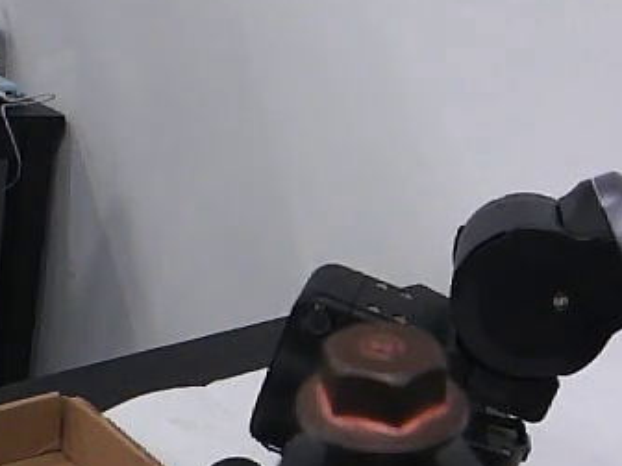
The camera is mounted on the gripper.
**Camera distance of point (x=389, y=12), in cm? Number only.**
94.7

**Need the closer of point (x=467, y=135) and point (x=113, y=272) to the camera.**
point (x=467, y=135)

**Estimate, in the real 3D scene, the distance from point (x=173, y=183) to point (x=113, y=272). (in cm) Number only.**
24.8

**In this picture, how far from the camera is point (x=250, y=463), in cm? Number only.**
38.5

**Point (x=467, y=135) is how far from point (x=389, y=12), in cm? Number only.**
15.6

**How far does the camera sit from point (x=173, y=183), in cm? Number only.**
129.5

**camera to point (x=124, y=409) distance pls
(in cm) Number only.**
67.6

